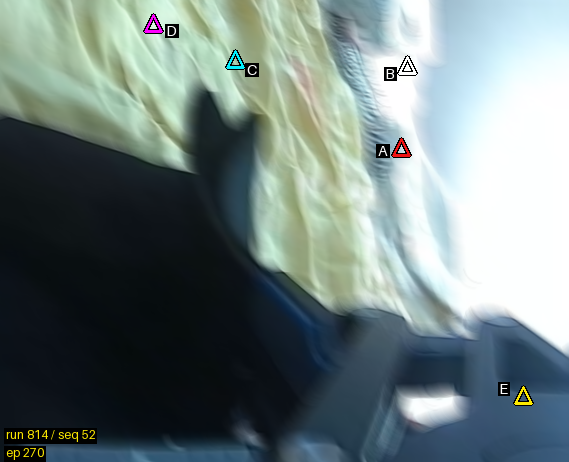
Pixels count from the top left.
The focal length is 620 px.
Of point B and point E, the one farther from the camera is point B.
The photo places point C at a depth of 408 millimetres.
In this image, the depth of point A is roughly 911 millimetres.
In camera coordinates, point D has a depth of 310 millimetres.
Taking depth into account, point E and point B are 1034 millimetres apart.
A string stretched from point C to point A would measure 546 millimetres.
